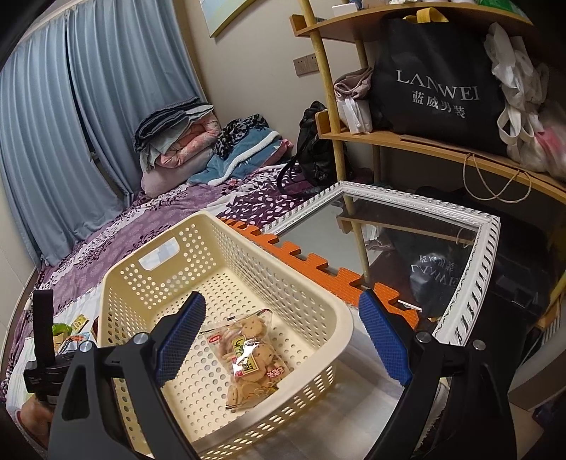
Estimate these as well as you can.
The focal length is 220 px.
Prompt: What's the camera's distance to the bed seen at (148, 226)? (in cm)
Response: Around 90.8 centimetres.

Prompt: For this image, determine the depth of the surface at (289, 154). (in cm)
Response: 116.5 centimetres from the camera.

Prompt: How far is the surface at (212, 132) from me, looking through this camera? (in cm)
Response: It's roughly 122.9 centimetres from the lens.

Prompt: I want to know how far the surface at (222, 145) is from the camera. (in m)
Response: 1.122 metres, roughly.

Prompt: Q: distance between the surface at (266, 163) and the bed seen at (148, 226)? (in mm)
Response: ~683 millimetres

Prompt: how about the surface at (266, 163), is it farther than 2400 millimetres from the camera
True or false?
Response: False.

